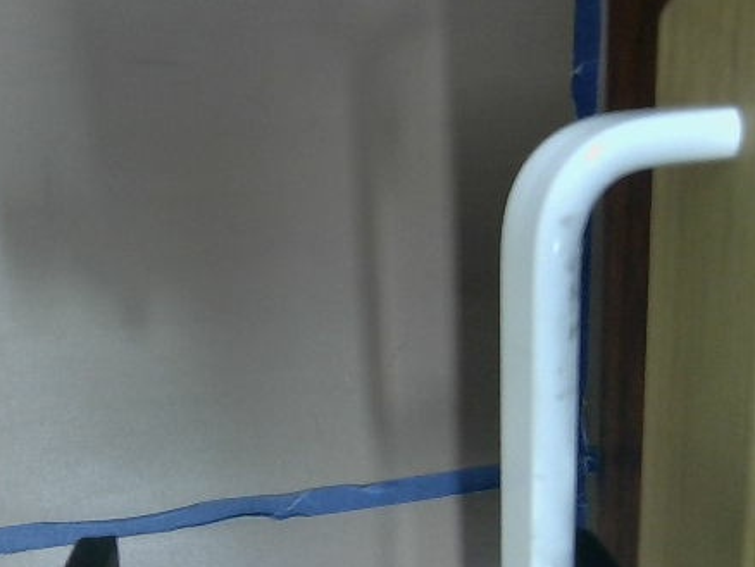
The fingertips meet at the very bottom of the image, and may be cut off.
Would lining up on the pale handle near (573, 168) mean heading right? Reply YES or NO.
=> YES
